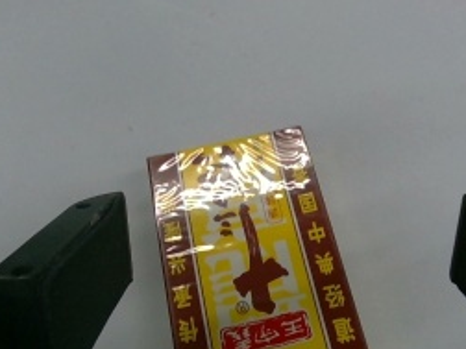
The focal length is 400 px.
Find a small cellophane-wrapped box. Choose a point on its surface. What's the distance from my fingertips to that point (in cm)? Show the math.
Where the fingertips would meet: at (287, 217), depth ≈ 11.4 cm
Small cellophane-wrapped box: at (270, 348), depth ≈ 12.5 cm
Ahead = object depth - fingertip depth = 12.5 - 11.4 = 1.1 cm
Right of the fingertips ≈ -0.4 cm
Down from the fingertips ≈ 4.2 cm
Distance = √(ahead² + right² + down²) = √(1.1² + (-0.4)² + 4.2²) = 4.4 cm
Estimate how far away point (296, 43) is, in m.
0.195
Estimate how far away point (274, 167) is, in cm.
14.9
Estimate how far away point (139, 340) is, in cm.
15.3
